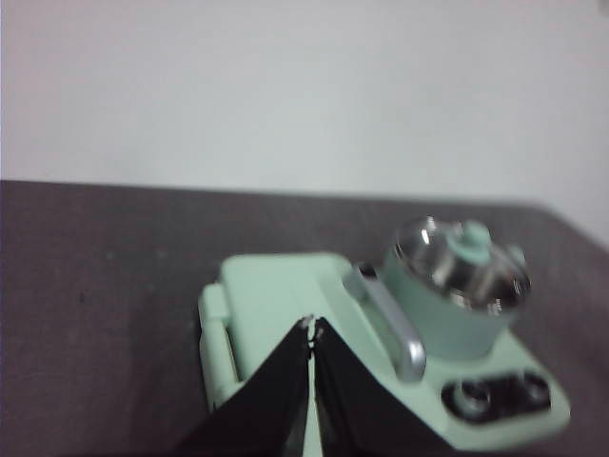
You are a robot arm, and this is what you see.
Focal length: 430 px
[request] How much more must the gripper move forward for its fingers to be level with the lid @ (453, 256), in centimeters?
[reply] about 33.7cm
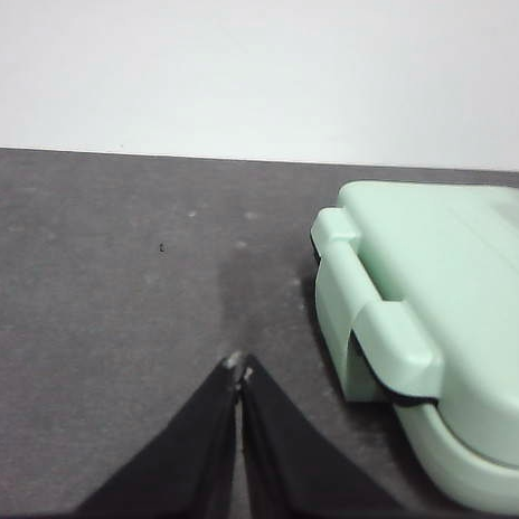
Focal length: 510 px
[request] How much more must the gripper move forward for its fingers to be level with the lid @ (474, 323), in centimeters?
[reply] about 10.8cm
